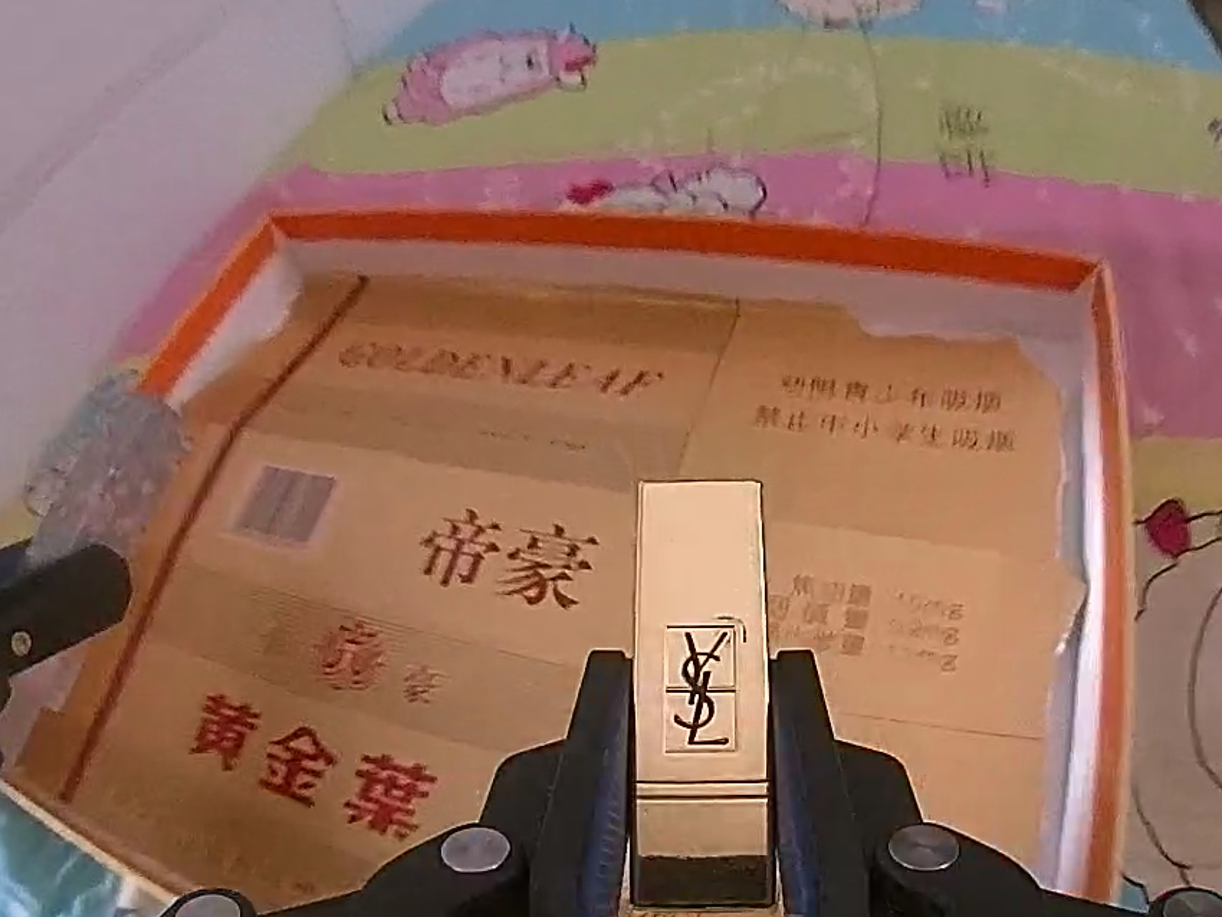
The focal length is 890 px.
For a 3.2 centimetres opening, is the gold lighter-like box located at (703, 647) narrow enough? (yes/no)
yes
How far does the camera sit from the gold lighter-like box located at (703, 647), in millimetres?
114 millimetres
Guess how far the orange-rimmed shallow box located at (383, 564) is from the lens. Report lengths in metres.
0.230 metres
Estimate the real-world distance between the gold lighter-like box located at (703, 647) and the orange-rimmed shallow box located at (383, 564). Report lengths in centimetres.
14.6 centimetres
